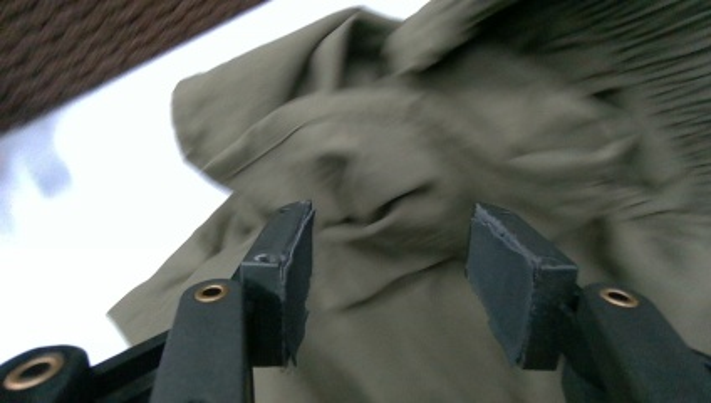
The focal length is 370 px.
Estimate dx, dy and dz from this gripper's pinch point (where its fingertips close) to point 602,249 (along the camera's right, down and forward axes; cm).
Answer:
(11.6, 1.8, 7.0)

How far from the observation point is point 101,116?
27.2 centimetres

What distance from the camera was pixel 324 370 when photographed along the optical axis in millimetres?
161

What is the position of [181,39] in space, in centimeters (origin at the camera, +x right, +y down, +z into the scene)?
(-14.8, -13.8, 30.9)

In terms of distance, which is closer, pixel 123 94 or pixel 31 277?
pixel 31 277

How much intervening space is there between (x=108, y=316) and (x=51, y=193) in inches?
4.33

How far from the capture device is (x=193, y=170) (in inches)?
9.09

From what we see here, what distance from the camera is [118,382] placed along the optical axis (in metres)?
0.06

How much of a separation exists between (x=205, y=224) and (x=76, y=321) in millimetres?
78

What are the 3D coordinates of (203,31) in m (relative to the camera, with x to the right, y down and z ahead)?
(-0.132, -0.148, 0.316)

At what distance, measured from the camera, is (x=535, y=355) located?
74 millimetres

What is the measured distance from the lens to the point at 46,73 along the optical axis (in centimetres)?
26.3

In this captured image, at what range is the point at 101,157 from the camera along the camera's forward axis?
249 millimetres

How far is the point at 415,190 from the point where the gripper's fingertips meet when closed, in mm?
75

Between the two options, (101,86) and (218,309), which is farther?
(101,86)

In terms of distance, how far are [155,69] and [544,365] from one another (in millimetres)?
333

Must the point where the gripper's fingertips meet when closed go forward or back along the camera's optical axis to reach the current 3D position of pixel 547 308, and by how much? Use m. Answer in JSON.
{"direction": "back", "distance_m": 0.041}

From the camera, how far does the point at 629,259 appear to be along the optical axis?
0.17 m

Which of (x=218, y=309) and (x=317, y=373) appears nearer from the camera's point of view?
(x=218, y=309)

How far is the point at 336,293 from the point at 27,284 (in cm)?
17.3

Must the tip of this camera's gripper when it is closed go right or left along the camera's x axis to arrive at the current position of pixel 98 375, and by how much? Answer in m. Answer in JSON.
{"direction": "left", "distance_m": 0.051}

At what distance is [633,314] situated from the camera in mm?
61

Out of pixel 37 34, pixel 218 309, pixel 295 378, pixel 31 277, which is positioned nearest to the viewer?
pixel 218 309

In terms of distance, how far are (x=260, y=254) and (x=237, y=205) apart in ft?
0.46

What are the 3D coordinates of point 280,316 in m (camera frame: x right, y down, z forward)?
(-0.014, 0.022, 0.071)

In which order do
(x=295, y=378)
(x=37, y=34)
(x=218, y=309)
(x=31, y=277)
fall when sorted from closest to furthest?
(x=218, y=309) < (x=295, y=378) < (x=31, y=277) < (x=37, y=34)

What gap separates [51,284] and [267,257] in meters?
0.20
